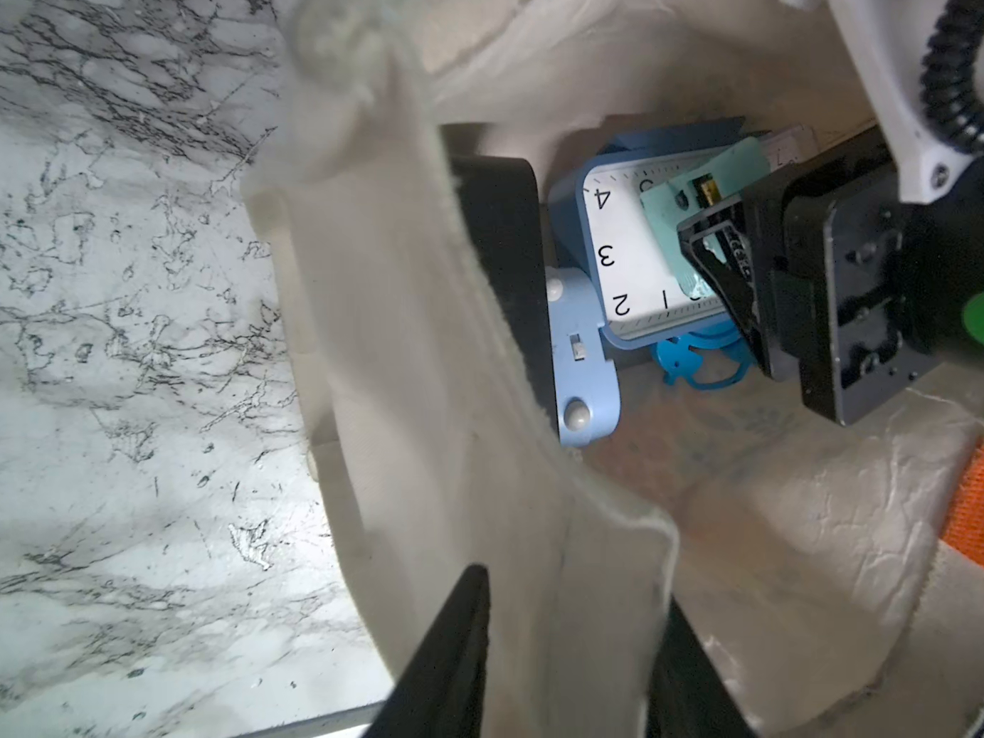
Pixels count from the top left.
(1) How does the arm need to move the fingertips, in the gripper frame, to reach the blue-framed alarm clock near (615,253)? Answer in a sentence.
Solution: The move is 0.034 m to the right, 0.002 m up and 0.181 m forward.
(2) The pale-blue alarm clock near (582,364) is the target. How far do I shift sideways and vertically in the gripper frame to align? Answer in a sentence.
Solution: The sideways and vertical offset from the gripper's axis to the pale-blue alarm clock near (582,364) is 0.014 m to the right and 0.030 m down.
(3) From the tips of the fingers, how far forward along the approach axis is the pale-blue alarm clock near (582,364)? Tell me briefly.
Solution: Roughly 0.128 m.
